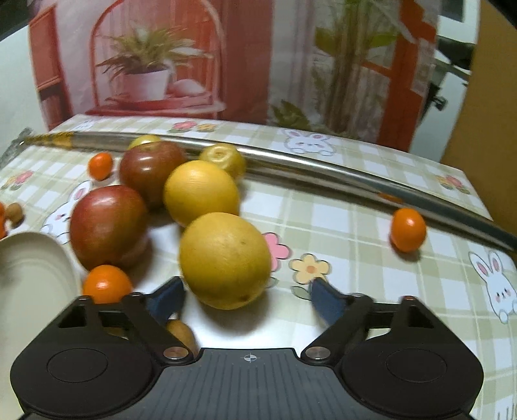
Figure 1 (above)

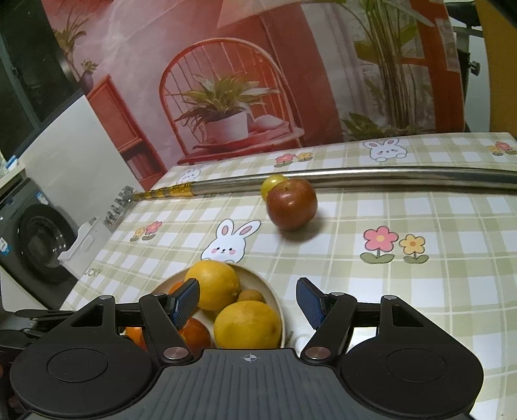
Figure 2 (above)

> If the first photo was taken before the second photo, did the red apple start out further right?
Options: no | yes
no
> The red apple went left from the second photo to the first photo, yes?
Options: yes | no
yes
